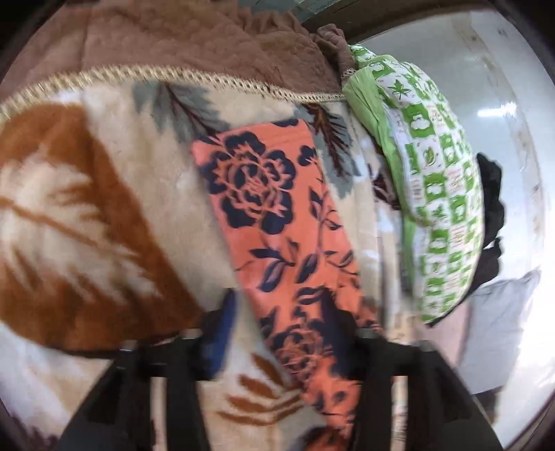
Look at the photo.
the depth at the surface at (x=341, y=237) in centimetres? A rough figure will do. 19 cm
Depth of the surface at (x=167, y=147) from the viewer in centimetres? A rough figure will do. 9 cm
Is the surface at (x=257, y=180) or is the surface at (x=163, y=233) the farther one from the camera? the surface at (x=257, y=180)
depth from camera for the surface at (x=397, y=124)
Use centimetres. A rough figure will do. 22 cm
